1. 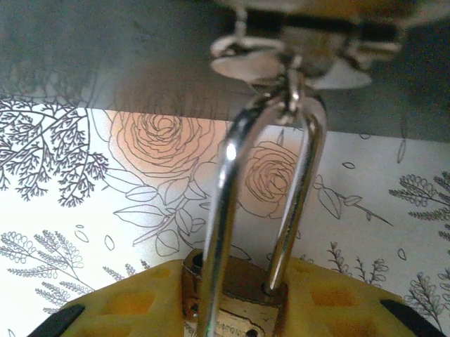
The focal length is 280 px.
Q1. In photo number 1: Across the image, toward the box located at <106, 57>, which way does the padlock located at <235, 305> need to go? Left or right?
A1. left

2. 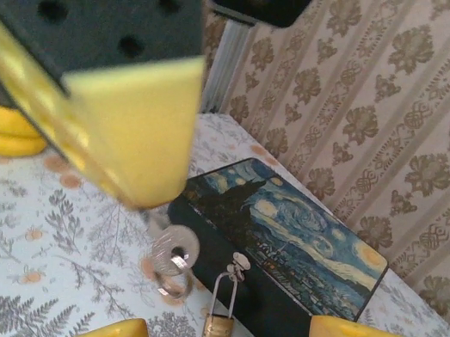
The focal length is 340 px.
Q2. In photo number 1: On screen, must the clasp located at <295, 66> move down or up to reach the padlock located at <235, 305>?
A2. down

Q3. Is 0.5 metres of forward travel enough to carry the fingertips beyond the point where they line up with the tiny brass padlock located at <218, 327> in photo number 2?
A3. Yes

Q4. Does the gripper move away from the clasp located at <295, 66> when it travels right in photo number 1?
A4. No

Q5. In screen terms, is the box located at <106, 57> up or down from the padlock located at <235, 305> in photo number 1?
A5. up

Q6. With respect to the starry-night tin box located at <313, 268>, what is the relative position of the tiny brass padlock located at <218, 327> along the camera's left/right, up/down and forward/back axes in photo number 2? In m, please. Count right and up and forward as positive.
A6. [-0.104, -0.057, -0.020]

